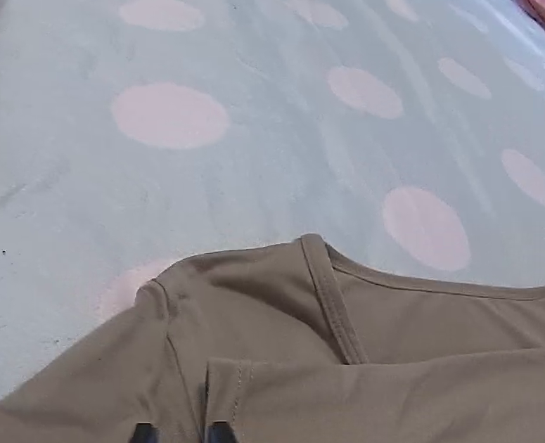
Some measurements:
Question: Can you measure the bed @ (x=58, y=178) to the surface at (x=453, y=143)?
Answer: About 31.4 cm.

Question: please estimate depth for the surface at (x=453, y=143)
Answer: Somewhere near 42.4 cm.

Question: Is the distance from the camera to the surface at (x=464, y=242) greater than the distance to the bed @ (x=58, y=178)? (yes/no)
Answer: yes

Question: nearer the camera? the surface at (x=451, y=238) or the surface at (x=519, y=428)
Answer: Looks like the surface at (x=519, y=428).

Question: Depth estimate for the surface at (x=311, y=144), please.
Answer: It's 34.6 cm away.

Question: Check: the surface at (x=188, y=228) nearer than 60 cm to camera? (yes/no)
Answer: yes

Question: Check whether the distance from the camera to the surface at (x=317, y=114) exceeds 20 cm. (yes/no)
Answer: yes

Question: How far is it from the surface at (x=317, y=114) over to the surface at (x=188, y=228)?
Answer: 15.9 cm or so.

